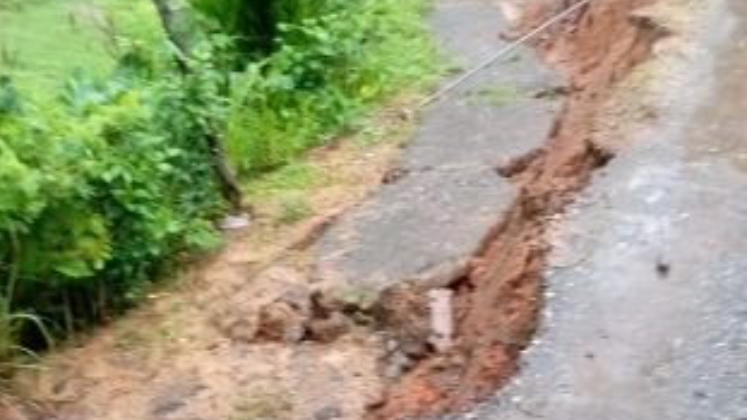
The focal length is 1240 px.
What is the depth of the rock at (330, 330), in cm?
579.3
